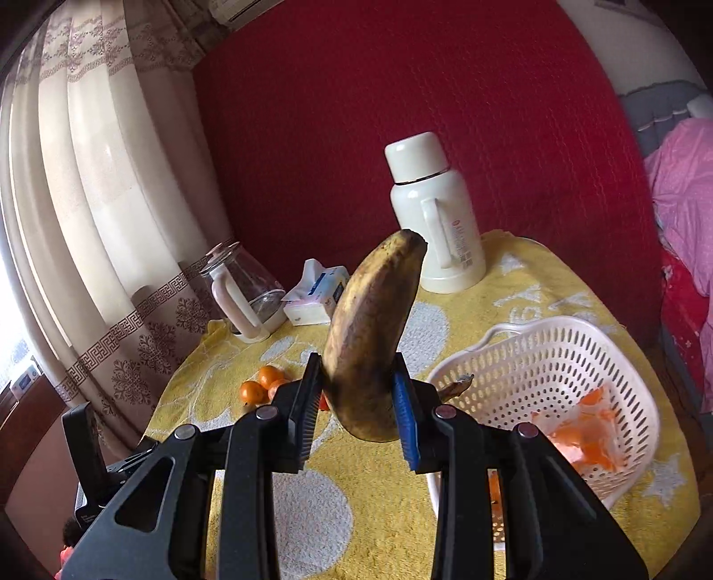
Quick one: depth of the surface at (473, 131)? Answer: Looks like 73.4 centimeters.
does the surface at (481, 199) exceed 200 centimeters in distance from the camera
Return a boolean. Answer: False
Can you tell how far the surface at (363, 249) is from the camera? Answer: About 101.2 centimeters.
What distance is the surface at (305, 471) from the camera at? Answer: Roughly 25.0 centimeters from the viewpoint.
